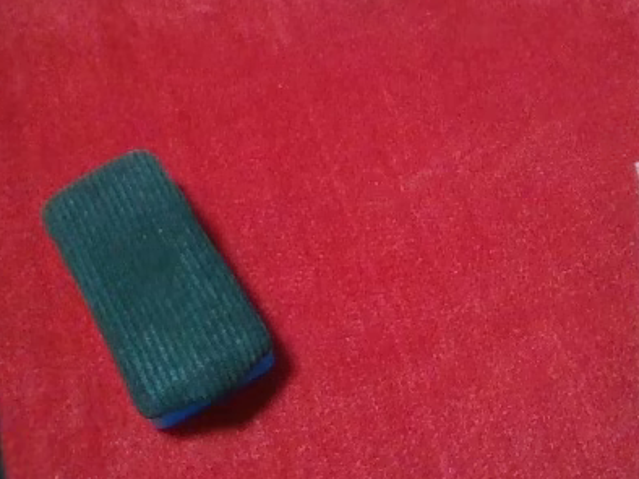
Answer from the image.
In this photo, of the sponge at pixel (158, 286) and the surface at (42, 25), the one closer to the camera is the sponge at pixel (158, 286).
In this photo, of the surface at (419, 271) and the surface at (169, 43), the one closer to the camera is the surface at (419, 271).
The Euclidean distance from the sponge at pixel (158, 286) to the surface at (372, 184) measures 111 mm.
